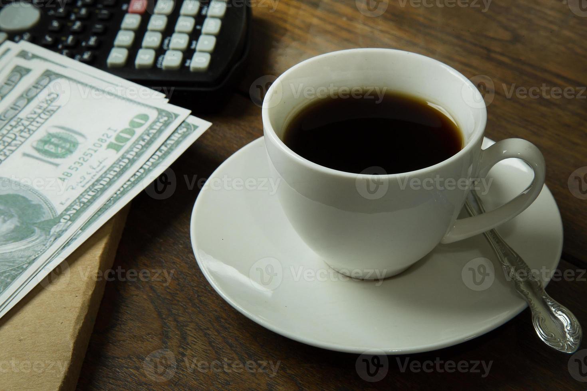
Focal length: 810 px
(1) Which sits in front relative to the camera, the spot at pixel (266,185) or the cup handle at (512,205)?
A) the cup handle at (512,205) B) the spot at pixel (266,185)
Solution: A)
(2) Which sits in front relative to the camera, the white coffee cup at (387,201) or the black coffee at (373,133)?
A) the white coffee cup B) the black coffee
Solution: A)
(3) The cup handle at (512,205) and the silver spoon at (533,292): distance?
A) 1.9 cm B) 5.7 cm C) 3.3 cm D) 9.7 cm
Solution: C)
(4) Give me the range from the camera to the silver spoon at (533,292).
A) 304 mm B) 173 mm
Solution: A)
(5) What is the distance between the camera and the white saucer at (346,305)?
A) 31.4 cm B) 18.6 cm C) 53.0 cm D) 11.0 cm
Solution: A)
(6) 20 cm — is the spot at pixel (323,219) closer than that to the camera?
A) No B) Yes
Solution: A)
